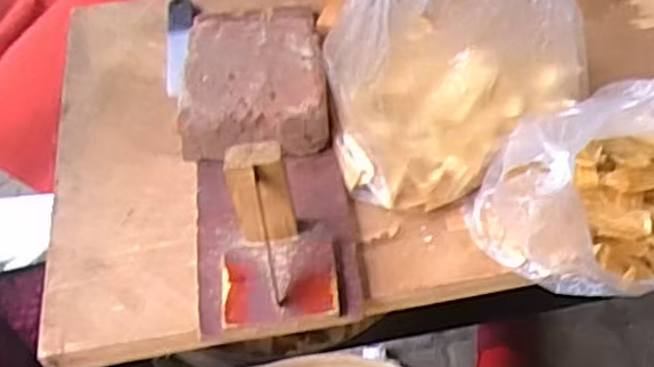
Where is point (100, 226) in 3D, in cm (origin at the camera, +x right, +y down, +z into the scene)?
(-18.4, 3.6, 59.5)

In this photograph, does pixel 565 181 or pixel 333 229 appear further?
pixel 333 229

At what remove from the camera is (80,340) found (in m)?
0.530

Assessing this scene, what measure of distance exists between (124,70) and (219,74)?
0.164 m

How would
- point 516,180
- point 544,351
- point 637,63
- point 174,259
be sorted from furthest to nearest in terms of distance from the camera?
point 544,351 > point 637,63 > point 174,259 > point 516,180

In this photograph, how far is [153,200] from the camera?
608 mm

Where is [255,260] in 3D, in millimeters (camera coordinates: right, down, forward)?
(-51, 57, 518)

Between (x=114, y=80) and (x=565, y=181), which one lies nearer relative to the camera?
(x=565, y=181)

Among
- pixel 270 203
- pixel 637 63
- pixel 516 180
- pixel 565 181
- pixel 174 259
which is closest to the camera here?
pixel 565 181

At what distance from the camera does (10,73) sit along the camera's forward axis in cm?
129.7

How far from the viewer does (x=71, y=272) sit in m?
0.567

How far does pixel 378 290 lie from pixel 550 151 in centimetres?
18.0

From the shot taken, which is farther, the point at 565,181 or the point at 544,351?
the point at 544,351

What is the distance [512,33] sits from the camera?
1.591 ft

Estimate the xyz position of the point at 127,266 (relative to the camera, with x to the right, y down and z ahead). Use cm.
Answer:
(-15.7, 6.6, 57.1)

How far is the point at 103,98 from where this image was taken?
69.1 centimetres

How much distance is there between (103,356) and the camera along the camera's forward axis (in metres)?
0.535

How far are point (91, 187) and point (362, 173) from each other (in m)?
0.238

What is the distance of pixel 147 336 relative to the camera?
518mm

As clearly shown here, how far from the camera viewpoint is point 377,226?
56.2 cm

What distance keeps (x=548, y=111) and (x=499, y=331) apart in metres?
0.510

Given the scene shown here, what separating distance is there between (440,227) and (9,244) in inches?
34.84

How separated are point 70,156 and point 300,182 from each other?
0.217 metres
